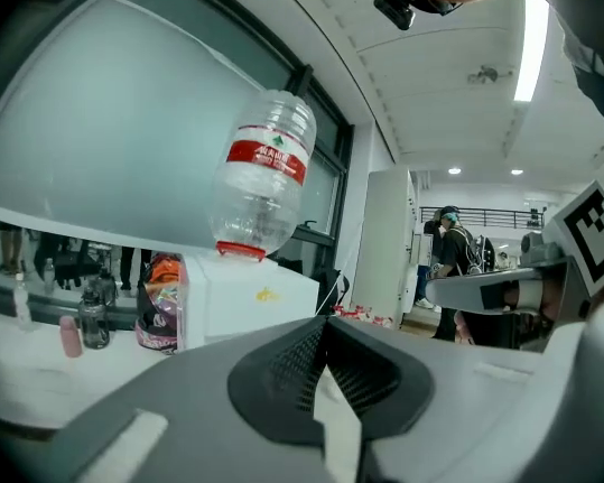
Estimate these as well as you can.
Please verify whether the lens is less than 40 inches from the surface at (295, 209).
yes
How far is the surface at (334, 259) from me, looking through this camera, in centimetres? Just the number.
164.1
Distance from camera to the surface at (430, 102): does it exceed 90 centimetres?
yes
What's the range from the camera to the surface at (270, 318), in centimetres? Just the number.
32.3
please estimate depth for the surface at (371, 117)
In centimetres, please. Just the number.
160.5
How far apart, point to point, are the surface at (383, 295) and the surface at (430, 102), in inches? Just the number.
88.0
